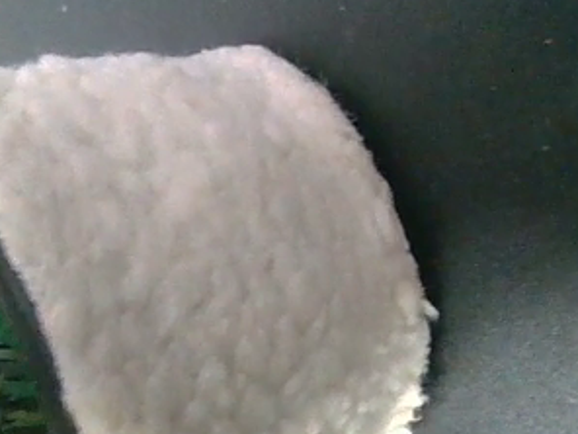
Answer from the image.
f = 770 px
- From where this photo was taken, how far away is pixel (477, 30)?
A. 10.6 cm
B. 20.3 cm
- A
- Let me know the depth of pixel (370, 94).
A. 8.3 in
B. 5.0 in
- B
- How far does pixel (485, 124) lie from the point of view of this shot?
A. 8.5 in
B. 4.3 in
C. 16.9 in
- B
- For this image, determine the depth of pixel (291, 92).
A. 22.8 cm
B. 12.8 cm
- B
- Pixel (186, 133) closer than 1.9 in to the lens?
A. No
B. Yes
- A
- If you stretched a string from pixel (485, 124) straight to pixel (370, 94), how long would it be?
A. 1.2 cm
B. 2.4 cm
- B
